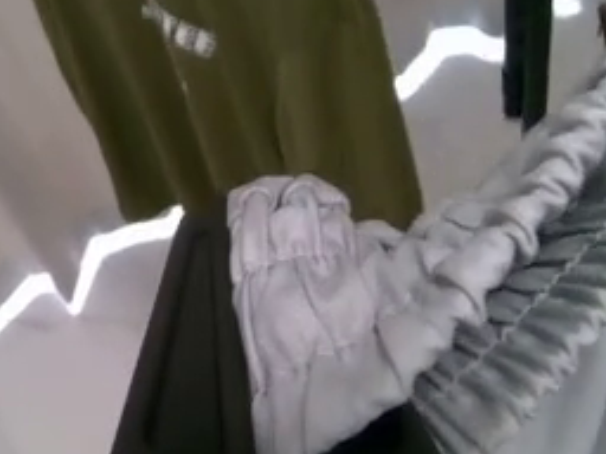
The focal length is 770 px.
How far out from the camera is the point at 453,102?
1558mm

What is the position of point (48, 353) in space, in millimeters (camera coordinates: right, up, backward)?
(-454, -226, -1308)

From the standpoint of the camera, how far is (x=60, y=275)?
4.530 ft

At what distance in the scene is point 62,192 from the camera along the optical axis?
1307mm

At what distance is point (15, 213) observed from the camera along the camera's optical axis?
1.266m

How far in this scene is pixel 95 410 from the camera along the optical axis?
1218mm

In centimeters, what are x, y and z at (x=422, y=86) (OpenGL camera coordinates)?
(23.0, 28.4, -160.6)

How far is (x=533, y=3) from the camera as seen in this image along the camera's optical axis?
76.4 cm

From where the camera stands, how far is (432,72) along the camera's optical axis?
63.99 inches

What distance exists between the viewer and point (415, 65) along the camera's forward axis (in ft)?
5.330

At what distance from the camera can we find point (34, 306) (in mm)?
1373

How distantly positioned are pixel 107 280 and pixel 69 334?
0.418ft

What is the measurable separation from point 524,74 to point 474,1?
2.789 ft

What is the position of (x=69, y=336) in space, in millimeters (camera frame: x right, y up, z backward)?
(-420, -198, -1324)

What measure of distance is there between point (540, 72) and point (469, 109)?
0.717 meters

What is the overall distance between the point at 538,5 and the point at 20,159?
834mm
